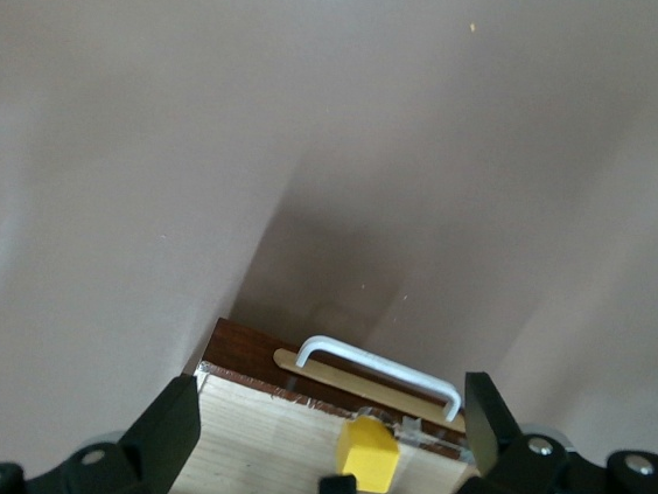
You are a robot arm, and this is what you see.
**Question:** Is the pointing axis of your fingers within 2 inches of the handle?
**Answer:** no

